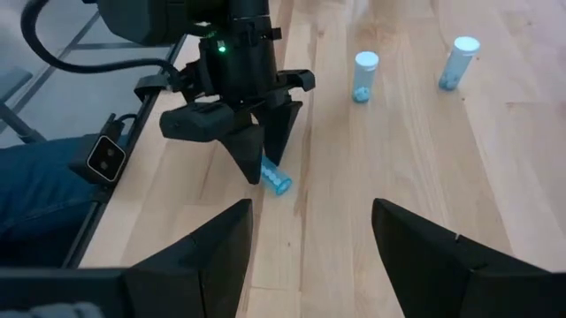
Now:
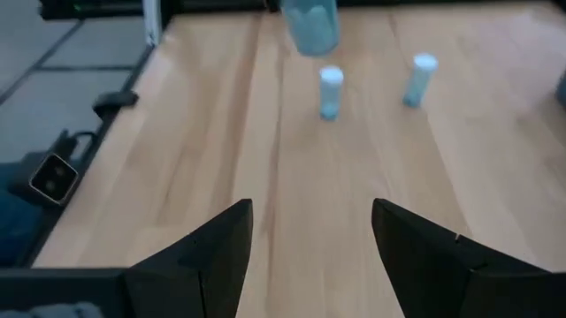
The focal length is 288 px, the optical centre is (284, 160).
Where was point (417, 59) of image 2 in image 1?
[458, 42]
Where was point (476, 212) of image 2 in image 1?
[510, 202]
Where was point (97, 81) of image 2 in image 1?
[129, 57]
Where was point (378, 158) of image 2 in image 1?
[411, 144]
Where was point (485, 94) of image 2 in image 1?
[531, 77]
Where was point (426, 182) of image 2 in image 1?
[459, 170]
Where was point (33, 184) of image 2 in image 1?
[90, 164]
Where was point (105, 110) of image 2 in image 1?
[146, 94]
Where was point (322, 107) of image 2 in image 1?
[354, 90]
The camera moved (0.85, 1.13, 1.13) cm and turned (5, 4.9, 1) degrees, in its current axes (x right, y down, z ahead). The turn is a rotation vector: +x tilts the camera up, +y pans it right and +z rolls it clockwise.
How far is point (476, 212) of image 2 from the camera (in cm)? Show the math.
In image 1: (510, 202)
Lens distortion: small
Corrected for the turn = (510, 202) rotated by (-5, -4.9, -1) degrees = (477, 221)
Shift in y = 221 - 212 = 9 px, too small to triangulate
Estimated depth ≈ 28.2 cm
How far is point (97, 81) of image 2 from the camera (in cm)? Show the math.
In image 1: (129, 57)
Lens distortion: small
Corrected for the turn = (129, 57) rotated by (-5, -4.9, -1) degrees = (99, 83)
Shift in x = 99 - 97 = 2 px, too small to triangulate
Estimated depth ≈ 188.5 cm
